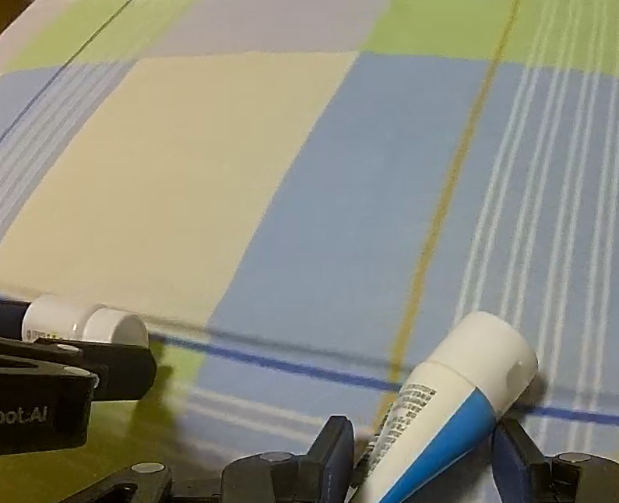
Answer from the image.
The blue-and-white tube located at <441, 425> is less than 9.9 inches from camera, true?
Yep
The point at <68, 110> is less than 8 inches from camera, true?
Nope
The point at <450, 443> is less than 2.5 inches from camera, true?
Nope
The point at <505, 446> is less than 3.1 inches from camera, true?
Nope
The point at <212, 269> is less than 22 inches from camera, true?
Yep
